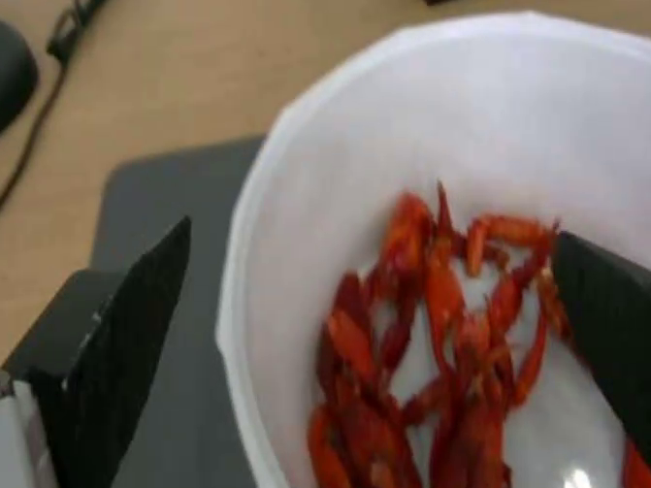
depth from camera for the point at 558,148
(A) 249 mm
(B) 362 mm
A
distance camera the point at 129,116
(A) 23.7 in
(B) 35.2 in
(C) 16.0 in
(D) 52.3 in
C
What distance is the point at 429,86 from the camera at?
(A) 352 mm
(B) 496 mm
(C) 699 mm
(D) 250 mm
D
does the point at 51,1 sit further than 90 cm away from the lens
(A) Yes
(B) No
B
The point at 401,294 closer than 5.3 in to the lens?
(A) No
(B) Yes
A
